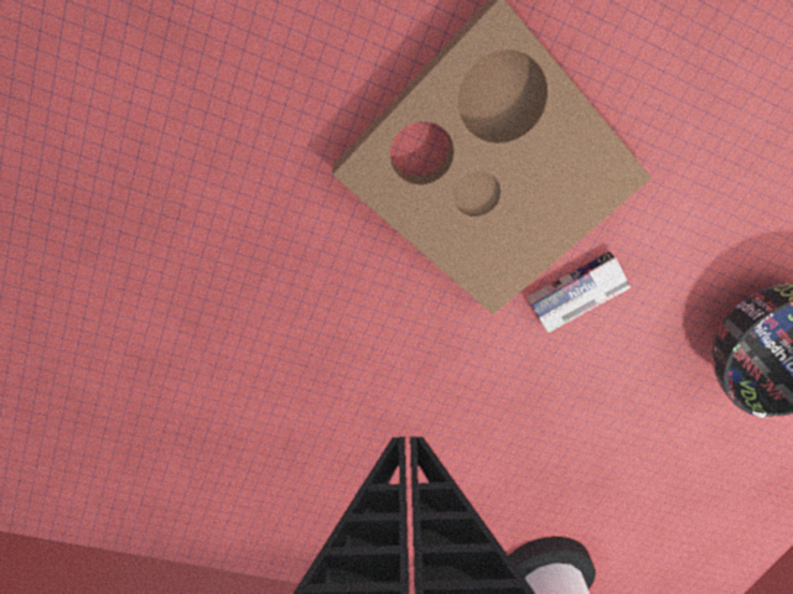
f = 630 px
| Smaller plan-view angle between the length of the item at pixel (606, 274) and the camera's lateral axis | 32° |
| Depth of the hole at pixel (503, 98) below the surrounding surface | 1.5 centimeters |
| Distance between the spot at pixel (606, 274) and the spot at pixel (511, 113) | 13.7 centimeters |
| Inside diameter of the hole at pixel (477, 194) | 3.1 centimeters |
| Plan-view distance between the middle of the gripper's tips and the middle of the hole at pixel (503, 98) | 9.0 centimeters |
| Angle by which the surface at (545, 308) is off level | 0° |
